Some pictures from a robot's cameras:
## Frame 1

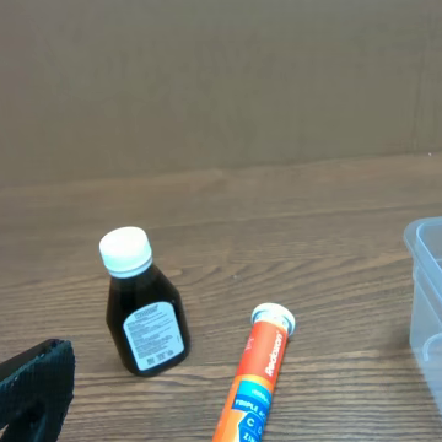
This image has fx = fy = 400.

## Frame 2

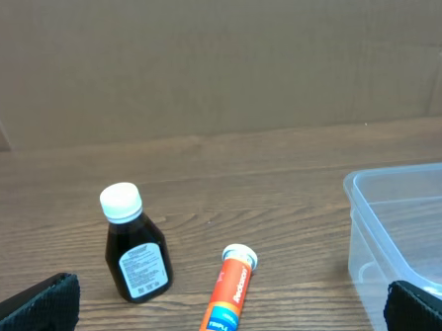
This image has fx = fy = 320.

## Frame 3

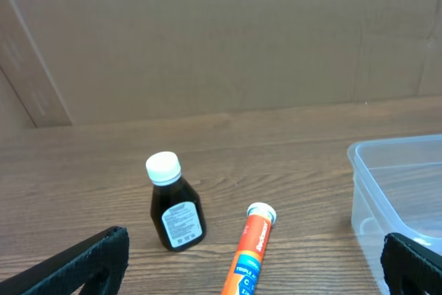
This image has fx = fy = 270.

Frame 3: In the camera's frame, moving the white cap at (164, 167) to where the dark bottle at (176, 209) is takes 7mm right, 44mm down and 14mm forward.
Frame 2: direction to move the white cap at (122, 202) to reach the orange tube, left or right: right
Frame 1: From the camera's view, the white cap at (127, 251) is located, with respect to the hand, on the left.
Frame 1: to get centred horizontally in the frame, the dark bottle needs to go right.
